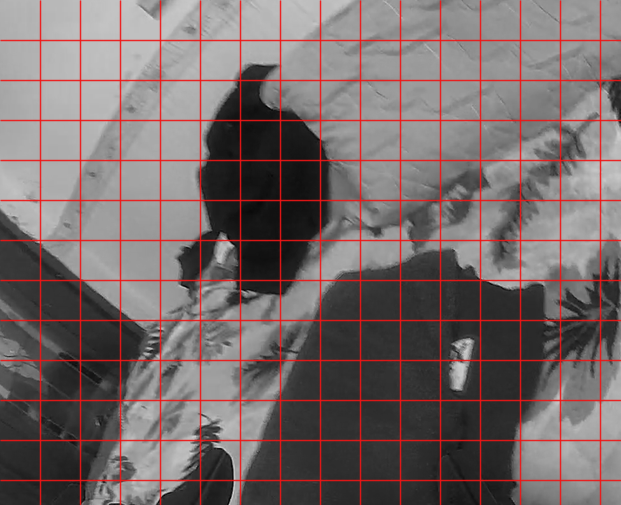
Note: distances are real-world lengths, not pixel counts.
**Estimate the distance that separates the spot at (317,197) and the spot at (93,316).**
The estimated distance from the spot at (93,316) to the spot at (317,197) is 111.6 centimetres.

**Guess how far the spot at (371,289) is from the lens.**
The depth of the spot at (371,289) is 38.0 centimetres.

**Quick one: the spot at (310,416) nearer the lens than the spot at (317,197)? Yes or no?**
Yes

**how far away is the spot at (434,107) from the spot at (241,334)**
The real-world distance between the spot at (241,334) and the spot at (434,107) is approximately 46.2 centimetres.

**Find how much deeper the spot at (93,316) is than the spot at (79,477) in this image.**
The additional distance from the camera to the spot at (93,316), beyond the spot at (79,477), is 37.1 centimetres.

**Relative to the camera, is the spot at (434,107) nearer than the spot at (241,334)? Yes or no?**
Yes

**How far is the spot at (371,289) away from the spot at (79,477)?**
The distance from the spot at (371,289) to the spot at (79,477) is 123.1 centimetres.

